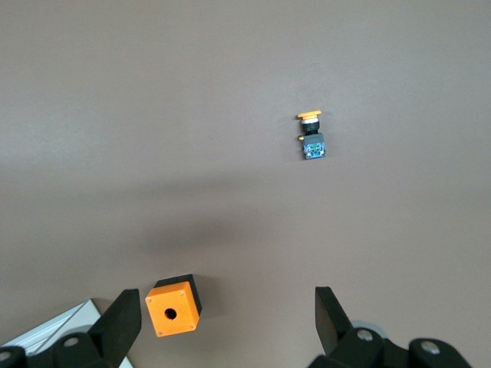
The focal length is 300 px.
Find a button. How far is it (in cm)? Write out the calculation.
Pixel: (311, 137)
Endpoints: (308, 112), (313, 158)
Size in pixels = √((313 - 308)² + (158 - 112)²) = 46 px
Actual size ≈ 7.7 cm
Depth = focal length · actual size / size in pixels = 300 · 7.7 / 46 = 50.2 cm
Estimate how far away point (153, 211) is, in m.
0.552
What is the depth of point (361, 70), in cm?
49.7
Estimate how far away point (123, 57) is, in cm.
51.0
